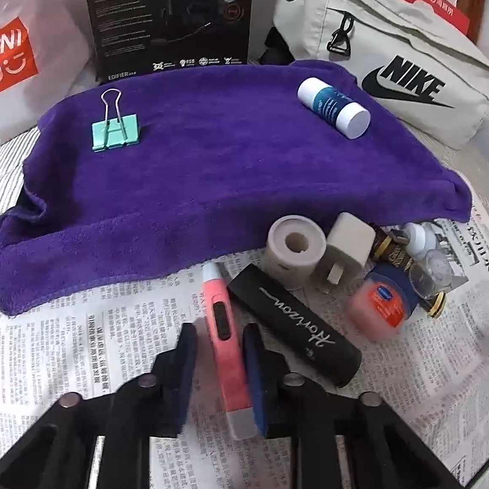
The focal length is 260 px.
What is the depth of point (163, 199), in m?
0.164
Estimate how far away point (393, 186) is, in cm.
13.1
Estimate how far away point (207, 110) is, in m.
0.220
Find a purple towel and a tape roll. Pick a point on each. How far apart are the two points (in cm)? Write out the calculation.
Purple towel: pixel (231, 154), depth: about 18.5 cm
Tape roll: pixel (296, 241), depth: about 12.4 cm
Gap in the image plane: about 7.9 cm
Depth gap = 18.5 - 12.4 = 6.1 cm
Distance = sqrt(gap in the image plane^2 + depth gap^2) = sqrt(7.9^2 + 6.1^2) = 10.0 cm
